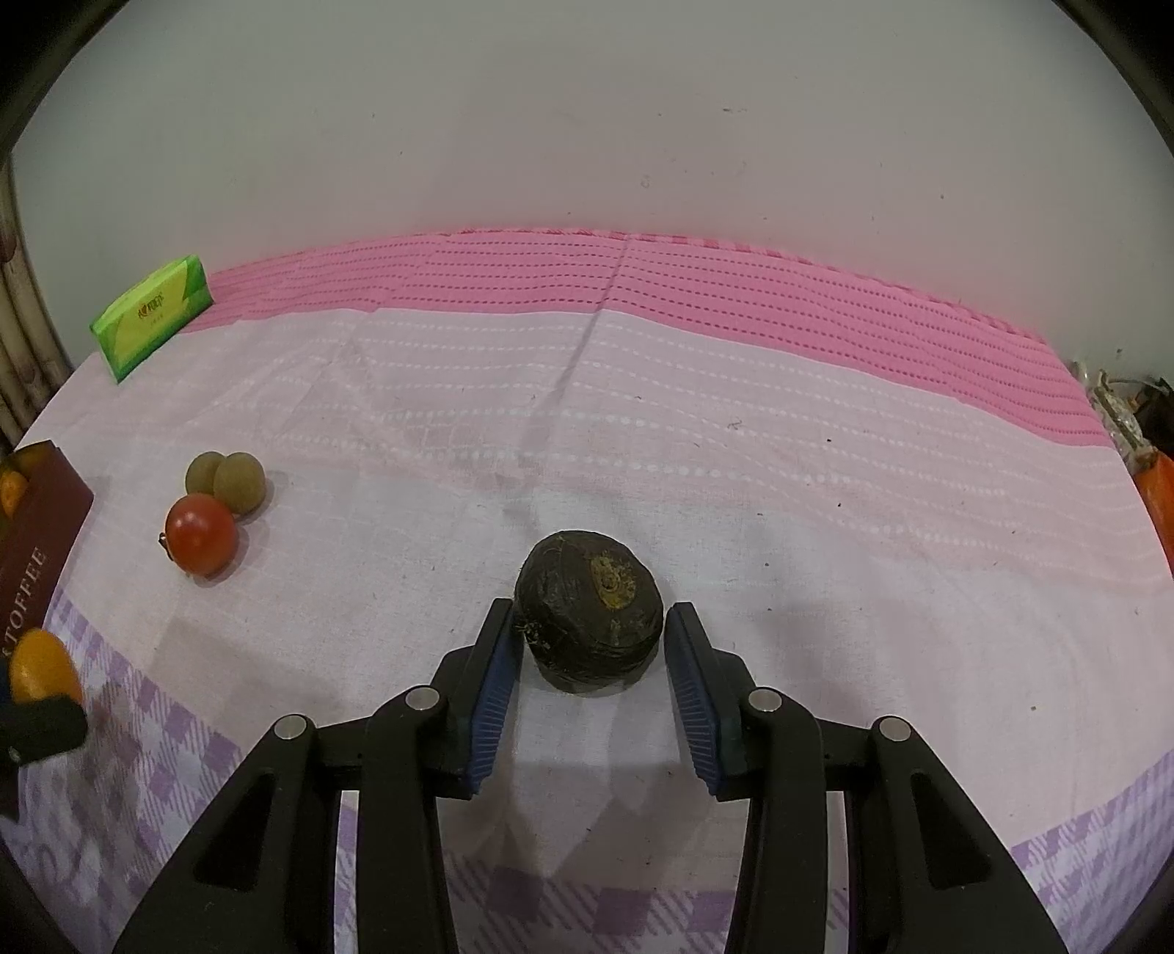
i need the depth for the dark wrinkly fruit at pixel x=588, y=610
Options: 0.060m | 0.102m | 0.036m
0.102m
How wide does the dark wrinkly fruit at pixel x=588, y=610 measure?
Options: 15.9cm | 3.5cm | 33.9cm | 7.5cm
3.5cm
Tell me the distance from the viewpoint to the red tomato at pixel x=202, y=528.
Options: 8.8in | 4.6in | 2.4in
4.6in
